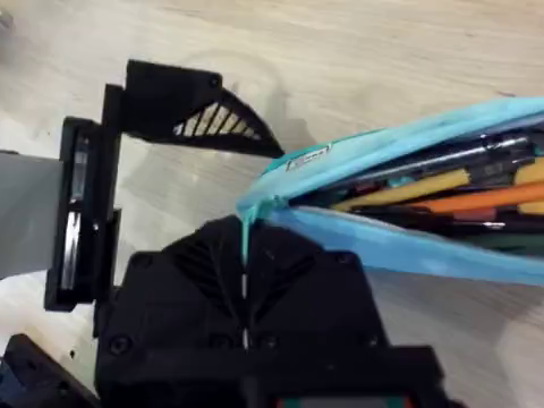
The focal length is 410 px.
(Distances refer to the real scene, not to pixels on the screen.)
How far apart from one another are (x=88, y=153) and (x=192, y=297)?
11.6cm

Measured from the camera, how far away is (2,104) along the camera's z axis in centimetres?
49.4

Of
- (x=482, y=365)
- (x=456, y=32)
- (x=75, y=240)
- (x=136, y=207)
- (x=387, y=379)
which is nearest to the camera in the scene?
(x=387, y=379)

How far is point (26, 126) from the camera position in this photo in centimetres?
47.4

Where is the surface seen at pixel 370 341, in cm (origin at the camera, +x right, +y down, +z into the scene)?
(2.6, 3.7, 11.5)

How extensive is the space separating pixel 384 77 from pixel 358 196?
0.104 metres

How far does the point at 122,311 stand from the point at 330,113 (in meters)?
0.256

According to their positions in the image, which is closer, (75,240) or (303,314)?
(303,314)

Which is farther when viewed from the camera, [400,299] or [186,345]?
[400,299]

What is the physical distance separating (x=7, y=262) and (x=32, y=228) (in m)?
0.019

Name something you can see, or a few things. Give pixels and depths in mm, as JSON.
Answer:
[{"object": "orange pen", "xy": [508, 195], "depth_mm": 252}]

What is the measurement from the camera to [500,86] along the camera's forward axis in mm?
294

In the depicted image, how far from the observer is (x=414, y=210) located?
26.6 cm

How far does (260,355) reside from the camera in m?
0.103

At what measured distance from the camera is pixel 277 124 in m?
0.353

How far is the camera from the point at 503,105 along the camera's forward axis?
0.222 m

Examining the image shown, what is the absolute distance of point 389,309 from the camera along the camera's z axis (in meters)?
0.307

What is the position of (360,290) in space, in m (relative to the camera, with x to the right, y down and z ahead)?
(0.027, 0.027, 0.131)
